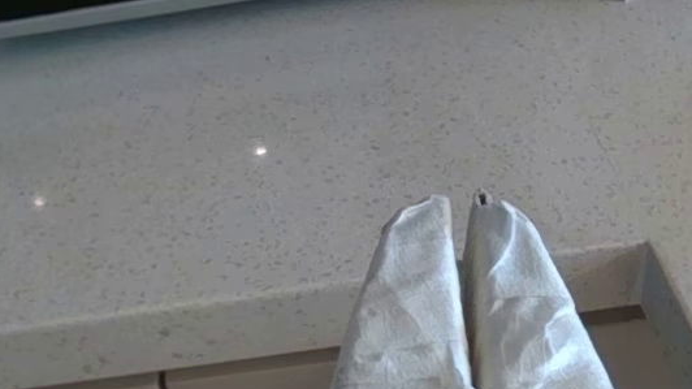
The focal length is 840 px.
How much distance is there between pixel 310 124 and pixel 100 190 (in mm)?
107

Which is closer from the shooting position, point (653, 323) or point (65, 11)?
point (653, 323)

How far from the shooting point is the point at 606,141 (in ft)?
1.241

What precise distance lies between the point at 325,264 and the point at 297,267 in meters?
0.012

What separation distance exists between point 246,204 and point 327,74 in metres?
0.108

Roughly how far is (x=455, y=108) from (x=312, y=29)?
0.120 m

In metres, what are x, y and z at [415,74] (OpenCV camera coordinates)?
(0.037, -0.062, 0.443)

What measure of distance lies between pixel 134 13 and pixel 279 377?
0.761 ft

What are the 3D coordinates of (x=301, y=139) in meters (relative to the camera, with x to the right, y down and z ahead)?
(-0.022, -0.026, 0.414)

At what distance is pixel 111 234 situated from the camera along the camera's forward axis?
38.1 cm

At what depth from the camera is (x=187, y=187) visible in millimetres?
398

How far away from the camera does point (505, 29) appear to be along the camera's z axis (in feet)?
1.525

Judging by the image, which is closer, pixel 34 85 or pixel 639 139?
pixel 639 139

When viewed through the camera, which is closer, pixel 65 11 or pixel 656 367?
pixel 656 367

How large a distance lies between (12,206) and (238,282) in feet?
0.458

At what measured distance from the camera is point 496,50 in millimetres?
450

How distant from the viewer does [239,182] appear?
395mm

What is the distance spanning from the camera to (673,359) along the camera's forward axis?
1.003ft

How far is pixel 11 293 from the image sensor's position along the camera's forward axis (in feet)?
1.182

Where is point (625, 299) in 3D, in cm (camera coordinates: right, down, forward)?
(11.4, 4.3, 33.4)

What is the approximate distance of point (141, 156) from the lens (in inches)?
16.73
